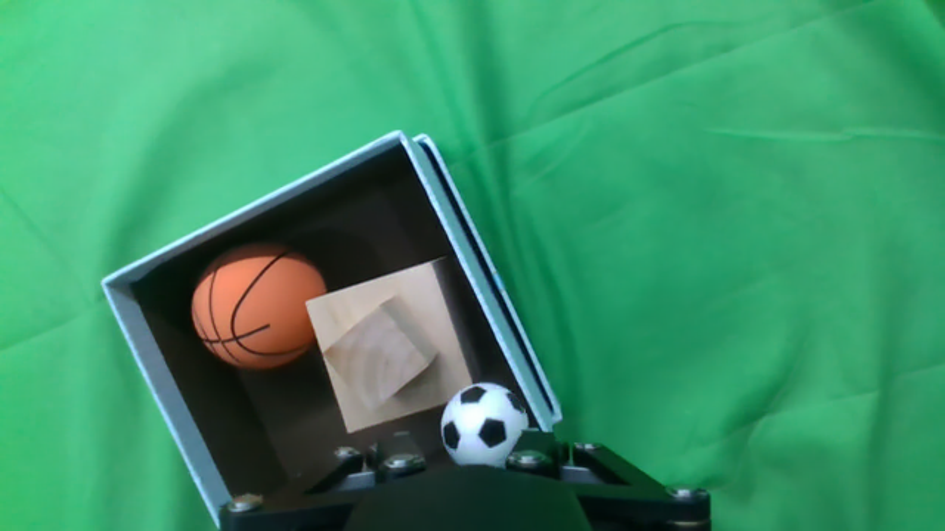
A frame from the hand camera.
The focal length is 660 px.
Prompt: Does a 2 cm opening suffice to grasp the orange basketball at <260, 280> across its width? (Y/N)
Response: N.

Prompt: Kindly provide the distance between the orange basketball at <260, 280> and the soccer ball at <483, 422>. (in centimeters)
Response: 11.7 cm.

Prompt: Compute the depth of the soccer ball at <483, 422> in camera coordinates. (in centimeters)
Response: 25.2 cm.

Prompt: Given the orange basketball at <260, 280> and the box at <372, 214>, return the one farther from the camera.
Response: The box.

